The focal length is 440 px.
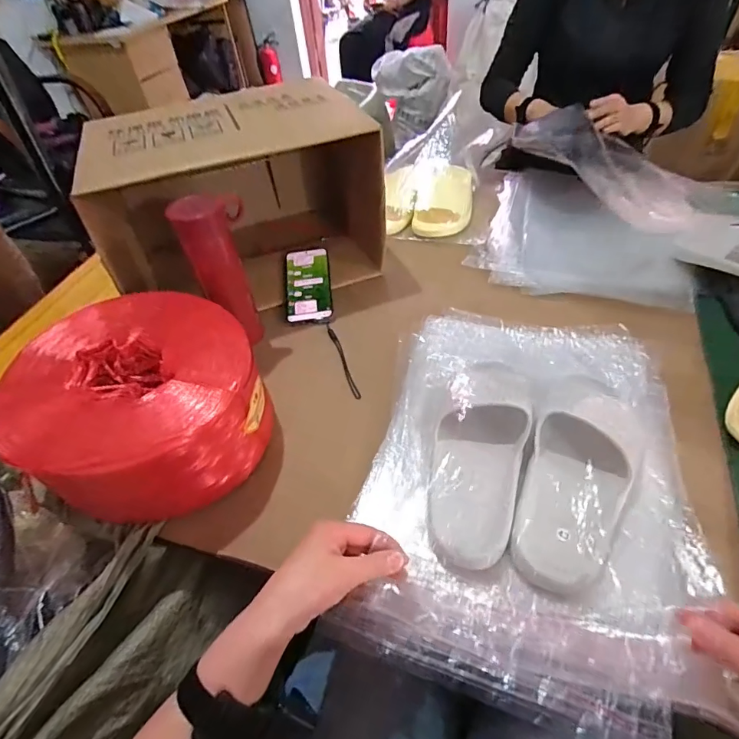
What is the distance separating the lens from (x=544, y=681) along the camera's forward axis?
1.244ft

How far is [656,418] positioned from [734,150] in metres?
2.444

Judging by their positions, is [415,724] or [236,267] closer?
[415,724]

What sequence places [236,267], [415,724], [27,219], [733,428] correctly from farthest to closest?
[27,219], [236,267], [733,428], [415,724]

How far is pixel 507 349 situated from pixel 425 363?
12.4 centimetres

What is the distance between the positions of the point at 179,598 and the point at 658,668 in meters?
0.458

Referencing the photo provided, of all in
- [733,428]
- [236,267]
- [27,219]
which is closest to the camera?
[733,428]

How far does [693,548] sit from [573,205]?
660mm

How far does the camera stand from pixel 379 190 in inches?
27.03

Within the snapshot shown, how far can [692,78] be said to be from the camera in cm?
102.4

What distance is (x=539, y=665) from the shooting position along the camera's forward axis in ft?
1.262

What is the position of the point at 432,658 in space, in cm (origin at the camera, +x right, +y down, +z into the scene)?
(5.7, 26.0, 39.6)

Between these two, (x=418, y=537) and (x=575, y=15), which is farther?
(x=575, y=15)

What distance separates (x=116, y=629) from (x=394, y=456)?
337mm

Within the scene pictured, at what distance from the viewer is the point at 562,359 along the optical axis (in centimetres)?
61.1

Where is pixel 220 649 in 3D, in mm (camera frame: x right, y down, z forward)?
(-117, 219, 344)

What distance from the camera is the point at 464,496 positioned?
1.469 ft

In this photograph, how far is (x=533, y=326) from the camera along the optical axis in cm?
64.9

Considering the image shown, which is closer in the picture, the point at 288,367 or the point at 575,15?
the point at 288,367

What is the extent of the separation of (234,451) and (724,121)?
8.974ft

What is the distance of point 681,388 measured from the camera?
0.556 metres

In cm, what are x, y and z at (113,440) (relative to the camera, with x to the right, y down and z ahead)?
(-25.6, 7.1, 44.1)

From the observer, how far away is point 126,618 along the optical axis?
454mm
